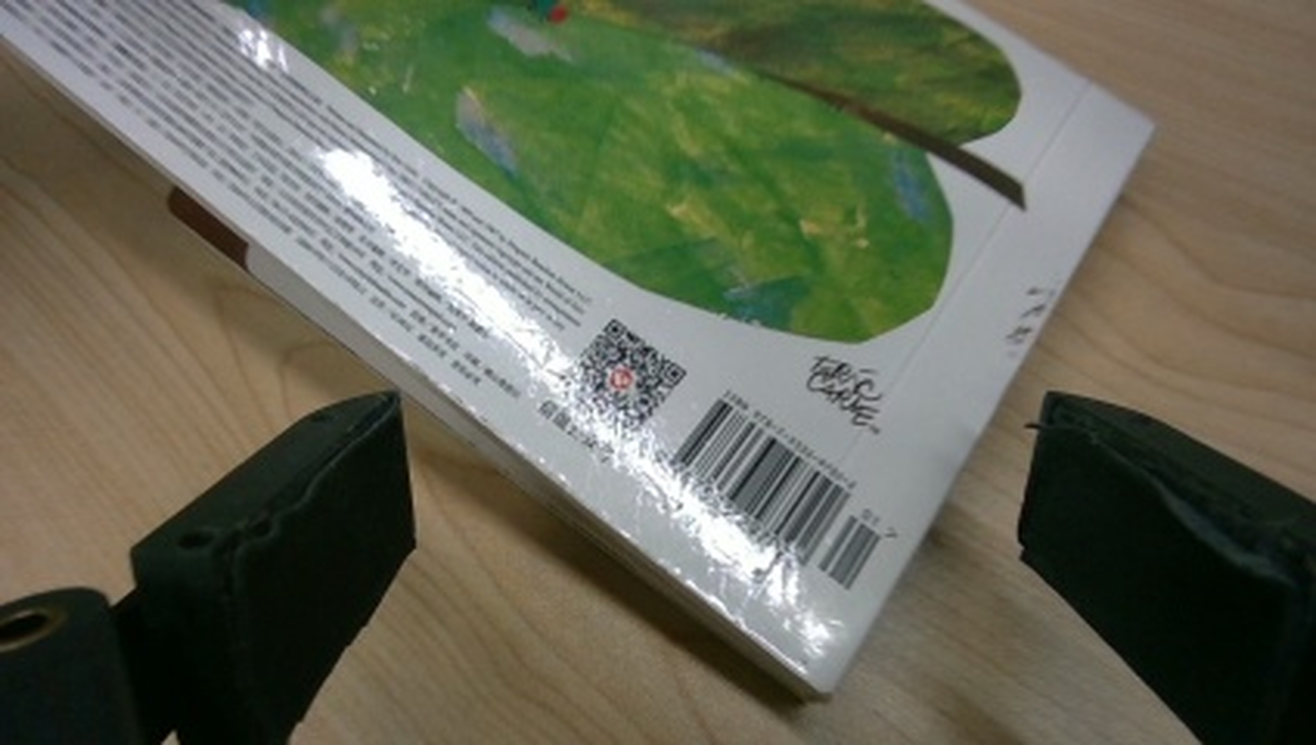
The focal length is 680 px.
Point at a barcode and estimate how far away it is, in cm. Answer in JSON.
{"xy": [743, 467], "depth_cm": 9.8}
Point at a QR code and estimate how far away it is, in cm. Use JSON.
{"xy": [628, 380], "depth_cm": 10.2}
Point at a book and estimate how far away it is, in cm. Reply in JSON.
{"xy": [687, 231], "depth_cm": 11.2}
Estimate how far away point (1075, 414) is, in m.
0.077
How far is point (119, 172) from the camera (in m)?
0.175
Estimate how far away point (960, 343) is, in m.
0.108
